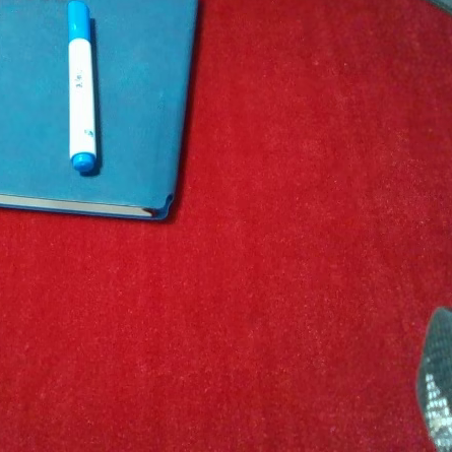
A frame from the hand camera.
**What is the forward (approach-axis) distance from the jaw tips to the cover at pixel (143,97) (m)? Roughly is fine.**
0.31 meters

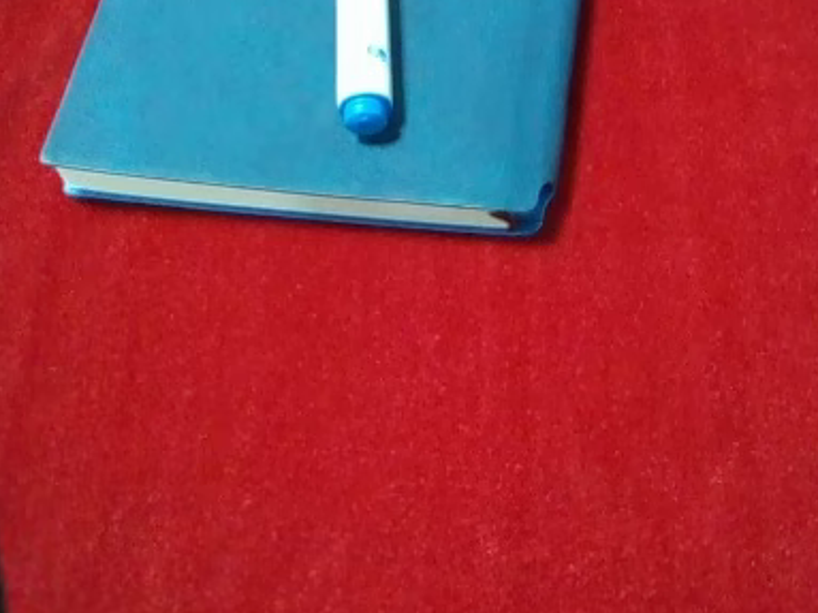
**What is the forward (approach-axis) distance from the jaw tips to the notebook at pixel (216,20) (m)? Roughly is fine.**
0.30 meters

